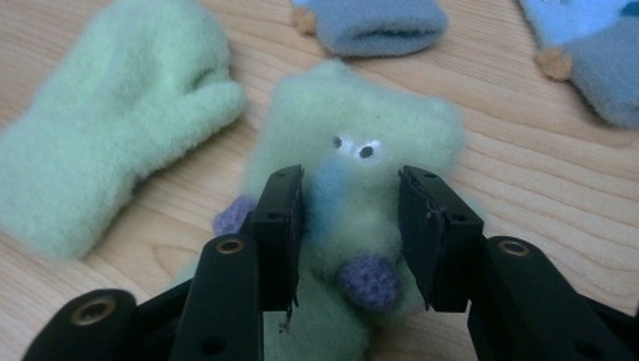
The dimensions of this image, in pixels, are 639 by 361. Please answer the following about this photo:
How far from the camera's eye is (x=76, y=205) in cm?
10.7

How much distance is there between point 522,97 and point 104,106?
0.172 metres

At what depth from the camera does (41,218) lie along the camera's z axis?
4.09 inches

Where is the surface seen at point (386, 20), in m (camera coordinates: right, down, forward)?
(0.029, -0.068, 0.140)

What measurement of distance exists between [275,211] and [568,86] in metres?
0.154

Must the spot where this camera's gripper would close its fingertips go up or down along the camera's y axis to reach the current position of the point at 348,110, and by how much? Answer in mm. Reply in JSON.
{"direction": "up", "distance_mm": 27}

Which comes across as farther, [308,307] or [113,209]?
[113,209]

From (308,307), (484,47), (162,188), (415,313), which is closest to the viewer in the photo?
(308,307)

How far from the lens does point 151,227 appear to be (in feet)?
0.397

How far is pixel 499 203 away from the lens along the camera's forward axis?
0.402ft

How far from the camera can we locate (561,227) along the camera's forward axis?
0.385ft

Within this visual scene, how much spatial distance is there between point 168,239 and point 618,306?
0.153m

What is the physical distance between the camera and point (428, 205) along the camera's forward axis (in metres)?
0.073

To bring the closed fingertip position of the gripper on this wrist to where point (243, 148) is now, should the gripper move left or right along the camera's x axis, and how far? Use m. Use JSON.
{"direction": "left", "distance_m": 0.040}

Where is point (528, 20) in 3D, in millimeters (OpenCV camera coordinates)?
(108, -83, 168)

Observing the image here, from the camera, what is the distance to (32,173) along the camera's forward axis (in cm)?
11.0

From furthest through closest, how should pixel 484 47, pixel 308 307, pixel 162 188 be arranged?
pixel 484 47, pixel 162 188, pixel 308 307

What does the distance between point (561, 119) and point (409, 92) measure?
0.065 m

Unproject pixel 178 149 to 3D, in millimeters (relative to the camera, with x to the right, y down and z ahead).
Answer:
(-52, -11, 121)

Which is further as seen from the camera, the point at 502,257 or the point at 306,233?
the point at 306,233

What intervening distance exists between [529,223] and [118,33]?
177 mm

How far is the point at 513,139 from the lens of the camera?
136 mm

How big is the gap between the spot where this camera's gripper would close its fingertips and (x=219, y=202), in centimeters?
4.9

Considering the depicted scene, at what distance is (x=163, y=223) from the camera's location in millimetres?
122

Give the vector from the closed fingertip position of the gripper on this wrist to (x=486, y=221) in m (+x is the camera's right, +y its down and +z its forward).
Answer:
(0.052, 0.009, 0.006)

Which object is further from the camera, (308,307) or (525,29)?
(525,29)

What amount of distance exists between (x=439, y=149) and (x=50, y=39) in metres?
0.204
